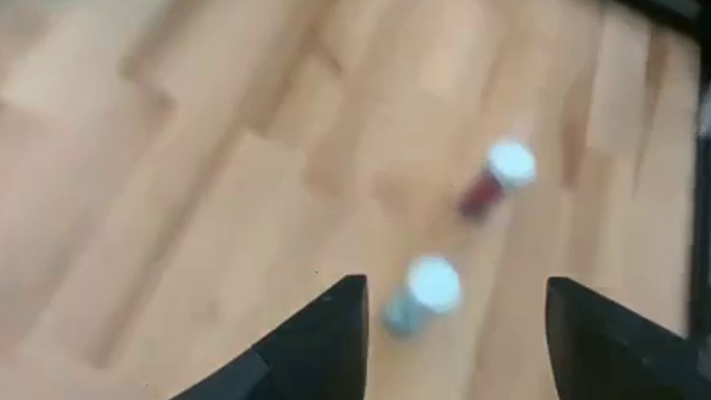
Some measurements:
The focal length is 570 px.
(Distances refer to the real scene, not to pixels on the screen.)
The distance separating the spot at (x=18, y=4) and the spot at (x=606, y=244) is roughly 16 inches.
The distance separating the spot at (x=445, y=286) and the spot at (x=676, y=140) is roughly 11 inches.
The distance separating the spot at (x=36, y=157) and the spot at (x=417, y=62) is roughly 10 inches.
